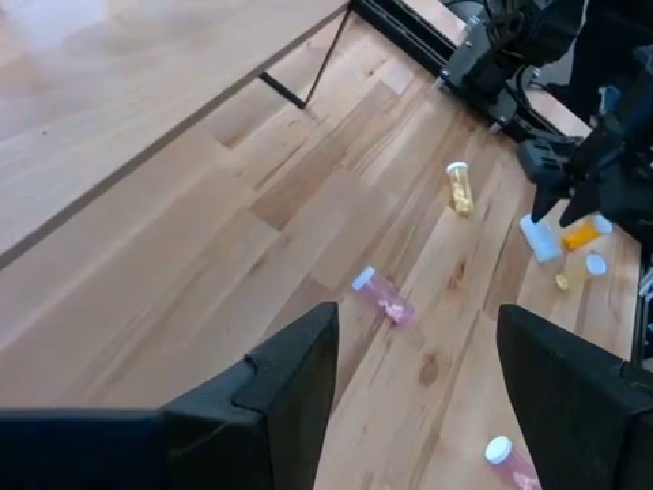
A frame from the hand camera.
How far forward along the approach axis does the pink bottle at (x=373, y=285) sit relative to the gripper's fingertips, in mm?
303 mm

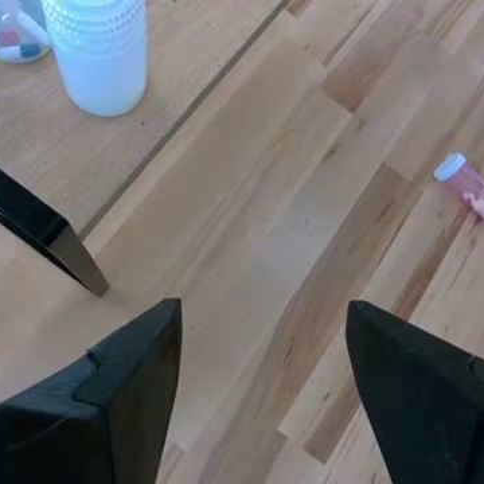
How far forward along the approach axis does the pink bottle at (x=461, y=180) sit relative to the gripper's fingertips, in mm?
273 mm

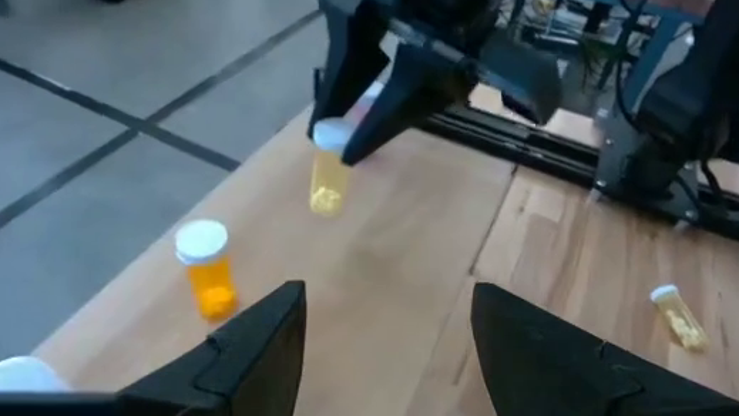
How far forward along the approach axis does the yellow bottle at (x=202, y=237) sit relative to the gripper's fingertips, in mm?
126 mm

